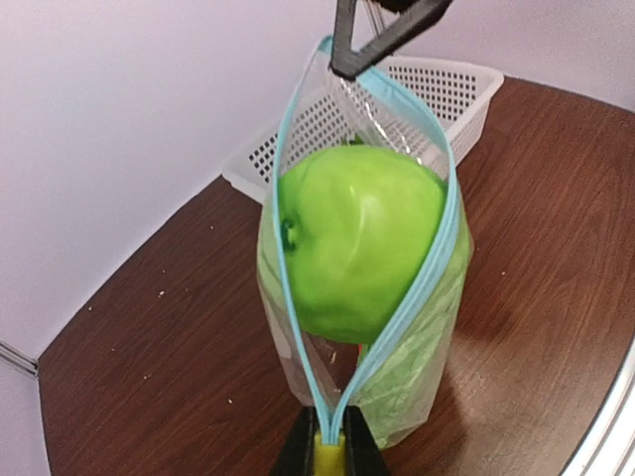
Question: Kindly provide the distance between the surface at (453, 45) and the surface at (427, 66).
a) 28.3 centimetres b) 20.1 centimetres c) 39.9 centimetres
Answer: a) 28.3 centimetres

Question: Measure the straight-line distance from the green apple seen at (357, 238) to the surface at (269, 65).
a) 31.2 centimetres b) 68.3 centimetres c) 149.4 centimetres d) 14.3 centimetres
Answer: b) 68.3 centimetres

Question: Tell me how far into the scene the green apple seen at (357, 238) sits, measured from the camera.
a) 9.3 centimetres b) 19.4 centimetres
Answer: a) 9.3 centimetres

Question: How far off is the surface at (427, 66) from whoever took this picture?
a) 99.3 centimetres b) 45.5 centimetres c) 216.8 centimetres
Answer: b) 45.5 centimetres

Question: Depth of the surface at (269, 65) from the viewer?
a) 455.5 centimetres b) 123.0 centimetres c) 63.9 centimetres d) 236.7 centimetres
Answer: c) 63.9 centimetres

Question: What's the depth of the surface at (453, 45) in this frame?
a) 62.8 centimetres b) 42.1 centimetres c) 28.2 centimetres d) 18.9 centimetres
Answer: a) 62.8 centimetres

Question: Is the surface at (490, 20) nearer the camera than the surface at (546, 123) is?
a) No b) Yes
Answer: a) No

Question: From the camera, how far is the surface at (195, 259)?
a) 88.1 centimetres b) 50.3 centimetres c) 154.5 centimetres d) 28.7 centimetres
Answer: b) 50.3 centimetres

